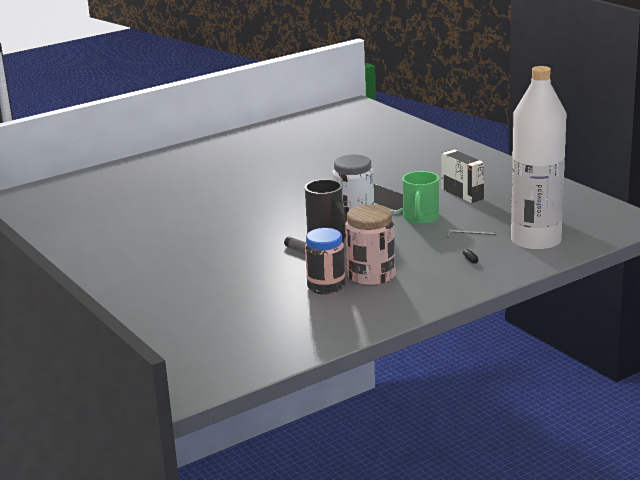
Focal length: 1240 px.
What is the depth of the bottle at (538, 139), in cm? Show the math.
True size ≈ 31.7 cm
Edges: (536, 248), (540, 66)
Apparent size = √((540 − 536)² + (248 − 66)²) = 182 px
Depth = focal length × true size ÷ apparent size = 1240 × 31.7 ÷ 182 = 216.0 cm
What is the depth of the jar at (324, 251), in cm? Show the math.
True size ≈ 10.8 cm
Edges: (323, 228), (326, 294)
Apparent size = √((326 − 323)² + (294 − 228)²) = 66 px
Depth = focal length × true size ÷ apparent size = 1240 × 10.8 ÷ 66 = 202.9 cm
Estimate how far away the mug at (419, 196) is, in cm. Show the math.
True size ≈ 6.4 cm
Edges: (403, 196), (438, 196)
Apparent size = 438 − 403 = 35 px
Depth = focal length × true size ÷ apparent size = 1240 × 6.4 ÷ 35 = 226.7 cm
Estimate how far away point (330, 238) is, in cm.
200.6
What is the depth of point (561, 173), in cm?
211.4
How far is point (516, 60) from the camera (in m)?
3.25
